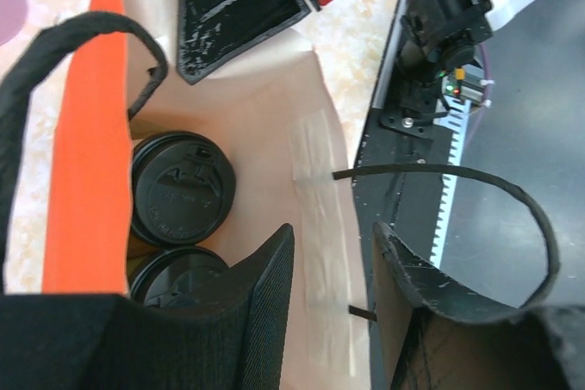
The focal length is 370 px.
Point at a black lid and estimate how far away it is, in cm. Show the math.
Location: (183, 175)
Opposite edges: (183, 132), (183, 244)
Size in the image = 244 - 132 = 112 px
Actual size ~ 8.1 cm
Distance = focal length * actual size / size in the image = 370 * 8.1 / 112 = 26.8 cm
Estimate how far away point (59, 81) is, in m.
0.408
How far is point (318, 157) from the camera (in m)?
0.222
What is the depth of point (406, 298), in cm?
7.8
